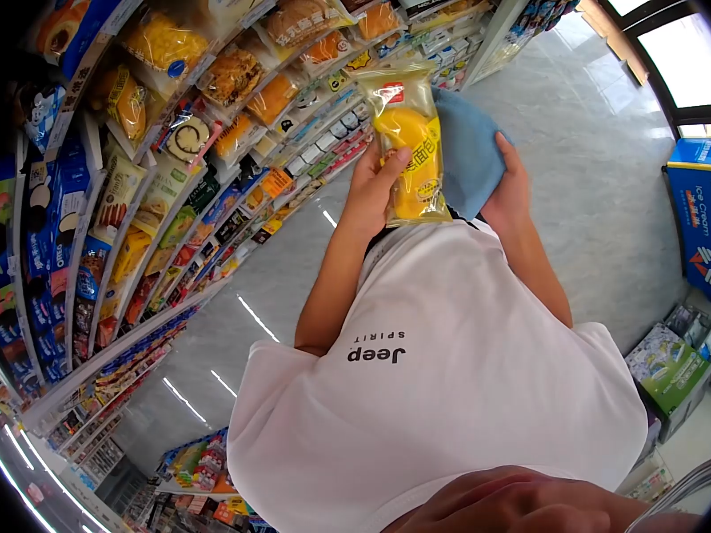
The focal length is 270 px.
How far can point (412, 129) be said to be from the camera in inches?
10.33

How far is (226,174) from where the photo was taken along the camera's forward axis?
2.132ft

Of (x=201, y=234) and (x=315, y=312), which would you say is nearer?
(x=315, y=312)

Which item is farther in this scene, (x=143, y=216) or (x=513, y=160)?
(x=143, y=216)

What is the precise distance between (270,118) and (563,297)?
2.169ft

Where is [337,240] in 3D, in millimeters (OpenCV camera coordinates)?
(-23, -33, 353)

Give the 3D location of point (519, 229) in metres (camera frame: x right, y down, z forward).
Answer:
(0.223, -0.051, 0.322)

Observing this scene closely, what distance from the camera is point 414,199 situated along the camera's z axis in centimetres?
31.0

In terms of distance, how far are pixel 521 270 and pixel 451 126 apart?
0.744 ft

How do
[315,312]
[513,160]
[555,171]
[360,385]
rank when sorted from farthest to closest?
[555,171] → [315,312] → [513,160] → [360,385]

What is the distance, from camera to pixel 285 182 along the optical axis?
944 mm

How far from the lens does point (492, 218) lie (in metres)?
0.345

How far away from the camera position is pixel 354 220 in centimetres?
33.1

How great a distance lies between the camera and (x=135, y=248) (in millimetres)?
523

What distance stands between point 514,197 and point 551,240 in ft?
4.621

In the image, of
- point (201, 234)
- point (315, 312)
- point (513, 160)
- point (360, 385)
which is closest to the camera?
point (360, 385)

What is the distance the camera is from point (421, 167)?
28.5 cm

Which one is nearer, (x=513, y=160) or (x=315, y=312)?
(x=513, y=160)

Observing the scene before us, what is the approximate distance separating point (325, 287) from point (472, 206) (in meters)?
0.240

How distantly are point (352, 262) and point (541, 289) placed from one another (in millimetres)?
286

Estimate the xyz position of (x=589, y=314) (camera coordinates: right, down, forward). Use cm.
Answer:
(148.6, 30.3, 124.3)

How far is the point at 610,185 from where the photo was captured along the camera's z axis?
1065mm

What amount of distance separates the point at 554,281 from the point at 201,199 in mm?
829
